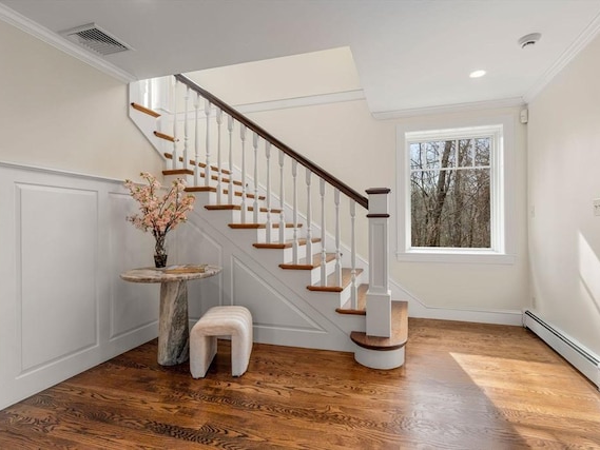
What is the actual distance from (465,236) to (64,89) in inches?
155

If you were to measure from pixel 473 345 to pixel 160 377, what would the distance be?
2.55 metres

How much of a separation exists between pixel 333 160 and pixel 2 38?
9.44ft

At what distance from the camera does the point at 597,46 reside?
6.72ft

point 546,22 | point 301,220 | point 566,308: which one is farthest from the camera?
point 301,220

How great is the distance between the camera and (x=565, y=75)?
2459 mm

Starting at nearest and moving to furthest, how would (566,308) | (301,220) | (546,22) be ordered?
(546,22)
(566,308)
(301,220)

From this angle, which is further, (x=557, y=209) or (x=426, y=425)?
(x=557, y=209)

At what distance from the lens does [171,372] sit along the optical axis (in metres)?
2.33

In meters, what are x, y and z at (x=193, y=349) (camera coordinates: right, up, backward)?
(-0.73, -0.86, -2.21)

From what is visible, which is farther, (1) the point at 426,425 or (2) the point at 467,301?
(2) the point at 467,301

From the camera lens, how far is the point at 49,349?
214 cm

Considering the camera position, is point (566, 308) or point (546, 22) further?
point (566, 308)

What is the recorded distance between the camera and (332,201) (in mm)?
3781

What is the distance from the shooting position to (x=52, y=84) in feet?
7.21

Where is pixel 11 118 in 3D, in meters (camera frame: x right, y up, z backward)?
(-1.73, 0.64, -1.96)

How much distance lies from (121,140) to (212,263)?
4.32ft

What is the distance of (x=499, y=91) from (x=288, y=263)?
265 cm

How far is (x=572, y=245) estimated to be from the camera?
2.40 meters

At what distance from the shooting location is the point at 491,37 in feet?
7.15

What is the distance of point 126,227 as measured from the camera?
2753 millimetres

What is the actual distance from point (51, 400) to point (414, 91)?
12.2ft

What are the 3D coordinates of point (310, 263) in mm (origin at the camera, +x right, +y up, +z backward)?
(95, -340, -2774)
